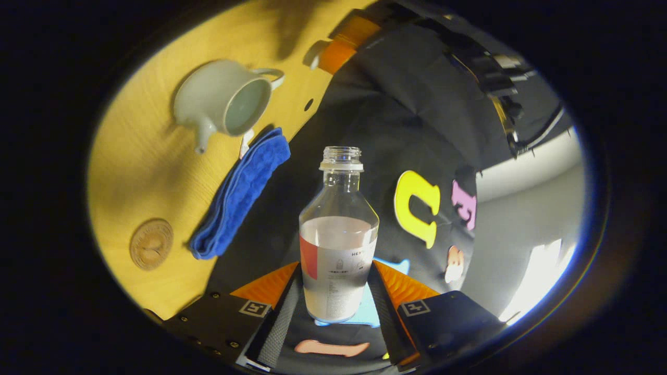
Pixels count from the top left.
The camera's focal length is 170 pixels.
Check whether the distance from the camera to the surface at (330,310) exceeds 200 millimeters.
No.
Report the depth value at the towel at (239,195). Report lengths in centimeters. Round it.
28 centimeters.
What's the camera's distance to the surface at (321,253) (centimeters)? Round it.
9 centimeters.
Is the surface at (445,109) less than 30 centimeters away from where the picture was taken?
No.
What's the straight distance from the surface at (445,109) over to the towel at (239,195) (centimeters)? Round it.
108 centimeters.
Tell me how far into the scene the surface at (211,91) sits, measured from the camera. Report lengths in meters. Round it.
0.06 meters.
